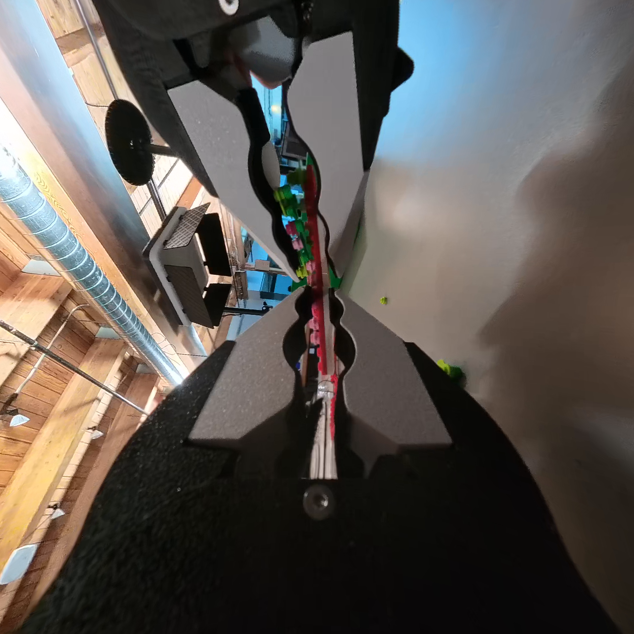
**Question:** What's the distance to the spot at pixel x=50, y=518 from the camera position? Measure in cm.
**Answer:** 301.5 cm.

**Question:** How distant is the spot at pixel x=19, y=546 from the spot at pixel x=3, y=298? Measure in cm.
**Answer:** 221.2 cm.

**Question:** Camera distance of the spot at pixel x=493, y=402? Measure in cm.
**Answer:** 11.3 cm.

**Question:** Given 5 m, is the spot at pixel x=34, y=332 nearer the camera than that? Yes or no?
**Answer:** Yes.

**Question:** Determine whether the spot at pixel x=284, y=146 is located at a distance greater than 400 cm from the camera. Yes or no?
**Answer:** No.

